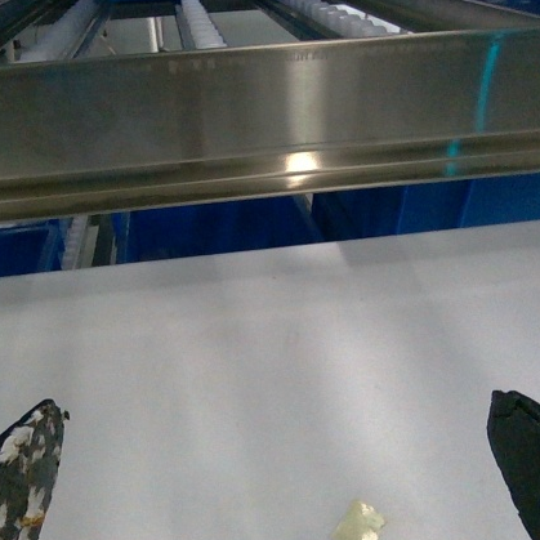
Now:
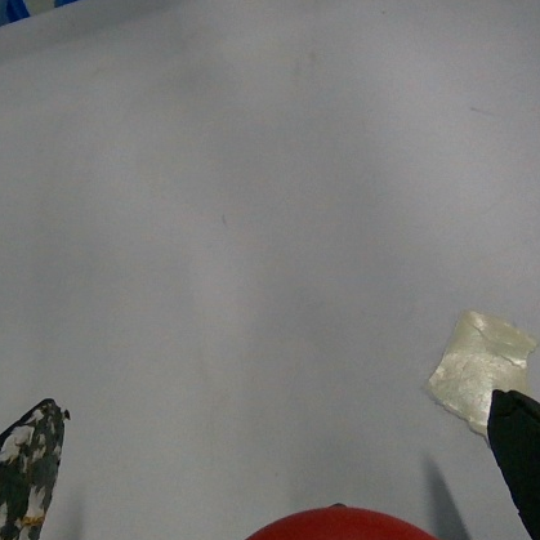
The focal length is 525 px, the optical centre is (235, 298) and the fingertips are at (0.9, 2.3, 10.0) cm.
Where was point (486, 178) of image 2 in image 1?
[376, 427]
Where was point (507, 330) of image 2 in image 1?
[373, 513]
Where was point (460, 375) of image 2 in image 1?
[348, 534]
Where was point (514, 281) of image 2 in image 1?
[381, 487]
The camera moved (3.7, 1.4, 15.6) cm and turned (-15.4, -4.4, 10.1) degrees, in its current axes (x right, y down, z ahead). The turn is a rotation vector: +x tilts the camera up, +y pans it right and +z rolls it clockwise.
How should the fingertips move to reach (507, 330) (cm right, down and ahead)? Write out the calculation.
In image 1: (373, 513)
Lens distortion: small
With the camera's turn undone = (373, 513) rotated by (15.4, 4.4, -10.1) degrees = (429, 336)
Disparity in x = 429 - 507 = -78 px
Pixels from centre = 429 - 235 = 194 px
Depth = (focal length * move right - pixels from centre * move ahead) / disparity = (525 * 3.7 - 194 * 15.6) / (-78) = (1942.5 - 3026.4) / (-78) = -1083.9 / (-78) = 13.9 cm
Right of the camera = (x - centre x) * depth / focal length = (507 - 235) * 13.9 / 525 = 7.2 cm
Down from the camera = (y - centre y) * depth / focal length = (330 - 298) * 13.9 / 525 = 0.8 cm
From the fingertips = (right, down, depth) - fingertips = (7.2, 0.8, 13.9) - (0.9, 2.3, 10.0) = (6.3, -1.5, 3.9) cm
Is that point where the fingertips would close? no
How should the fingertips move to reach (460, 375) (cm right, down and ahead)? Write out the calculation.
In image 1: (348, 534)
Lens distortion: small
With the camera's turn undone = (348, 534) rotated by (15.4, 4.4, -10.1) degrees = (407, 358)
Disparity in x = 407 - 460 = -53 px
Pixels from centre = 407 - 235 = 172 px
Depth = (focal length * move right - pixels from centre * move ahead) / disparity = (525 * 3.7 - 172 * 15.6) / (-53) = (1942.5 - 2683.2) / (-53) = -740.7 / (-53) = 14.0 cm
Right of the camera = (x - centre x) * depth / focal length = (460 - 235) * 14.0 / 525 = 6.0 cm
Down from the camera = (y - centre y) * depth / focal length = (375 - 298) * 14.0 / 525 = 2.1 cm
From the fingertips = (right, down, depth) - fingertips = (6.0, 2.1, 14.0) - (0.9, 2.3, 10.0) = (5.1, -0.2, 4.0) cm
Is that point where the fingertips would close? no
